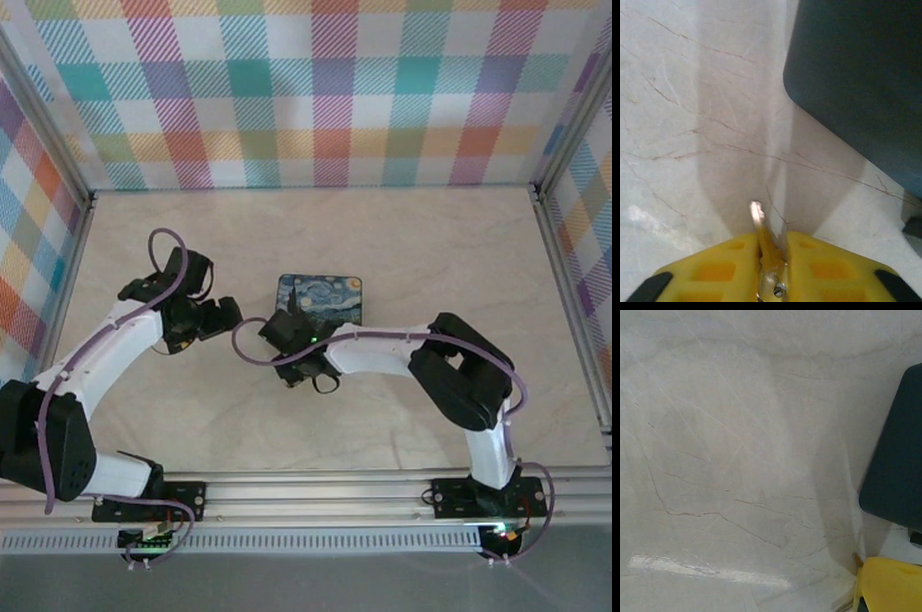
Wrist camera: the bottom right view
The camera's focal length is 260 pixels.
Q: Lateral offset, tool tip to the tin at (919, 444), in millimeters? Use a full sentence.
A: The horizontal offset in the image from the tool tip to the tin at (919, 444) is 122 millimeters to the right.
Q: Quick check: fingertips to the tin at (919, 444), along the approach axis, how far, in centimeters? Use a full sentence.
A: Projected onto the approach axis, the distance from the fingertips to the tin at (919, 444) comes to 9.5 centimeters.
